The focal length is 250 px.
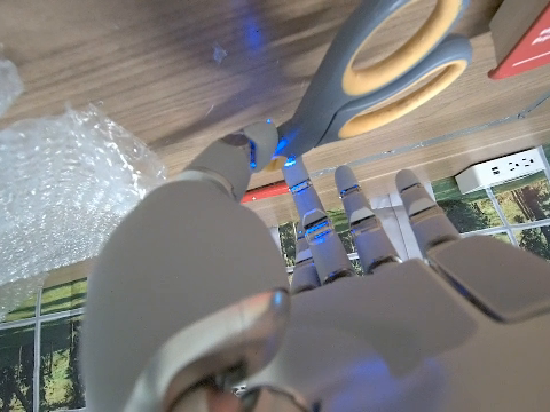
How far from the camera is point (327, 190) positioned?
438mm

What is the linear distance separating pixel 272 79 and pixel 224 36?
0.140ft

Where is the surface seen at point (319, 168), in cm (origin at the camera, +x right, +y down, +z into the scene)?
(6.0, -4.5, 33.7)

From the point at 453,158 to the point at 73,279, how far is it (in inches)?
34.01

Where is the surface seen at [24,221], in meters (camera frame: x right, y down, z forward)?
(-0.193, 0.011, 0.211)

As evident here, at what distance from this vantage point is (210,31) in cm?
13.1

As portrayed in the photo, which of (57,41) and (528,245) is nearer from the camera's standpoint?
(57,41)

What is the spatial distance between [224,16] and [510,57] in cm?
15.5

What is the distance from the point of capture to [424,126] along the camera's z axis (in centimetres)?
28.8

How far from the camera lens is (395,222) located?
0.569 m

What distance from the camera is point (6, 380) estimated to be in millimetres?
632

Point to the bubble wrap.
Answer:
(24, 182)

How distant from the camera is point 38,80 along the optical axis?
138mm

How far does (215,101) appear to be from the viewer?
0.580 ft

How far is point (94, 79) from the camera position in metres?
0.143

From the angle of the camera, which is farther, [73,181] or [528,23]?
[73,181]

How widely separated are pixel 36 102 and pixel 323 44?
0.163m

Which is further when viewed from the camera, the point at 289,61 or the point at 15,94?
the point at 289,61
